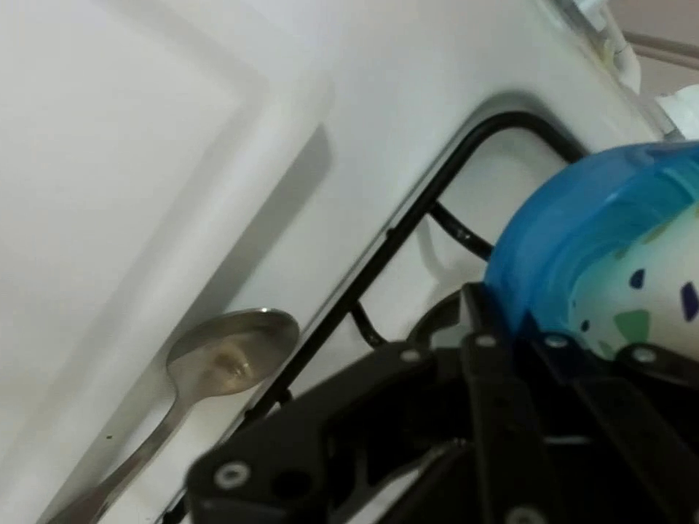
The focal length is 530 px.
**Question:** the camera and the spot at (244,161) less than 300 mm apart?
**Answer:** Yes

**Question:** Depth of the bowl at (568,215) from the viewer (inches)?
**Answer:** Its depth is about 5.7 in.

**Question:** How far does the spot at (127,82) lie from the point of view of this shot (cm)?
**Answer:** About 14.1 cm.

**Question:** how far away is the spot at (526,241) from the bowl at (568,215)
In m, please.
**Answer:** approx 0.014 m

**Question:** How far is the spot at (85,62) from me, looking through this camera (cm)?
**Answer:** Estimated at 13.7 cm.

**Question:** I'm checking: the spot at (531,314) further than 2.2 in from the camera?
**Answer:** Yes

